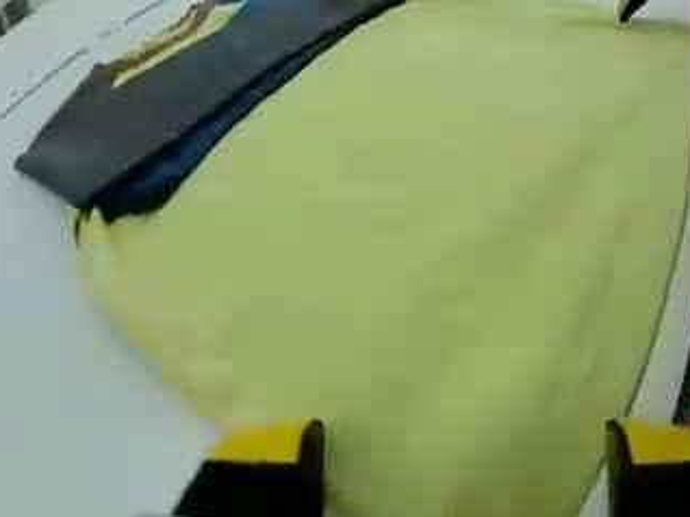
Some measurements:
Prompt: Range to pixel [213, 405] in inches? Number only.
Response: 5.9

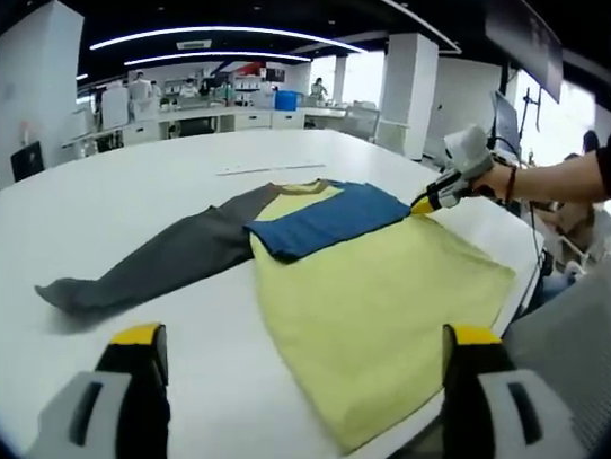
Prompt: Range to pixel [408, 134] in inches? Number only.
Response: 151.8

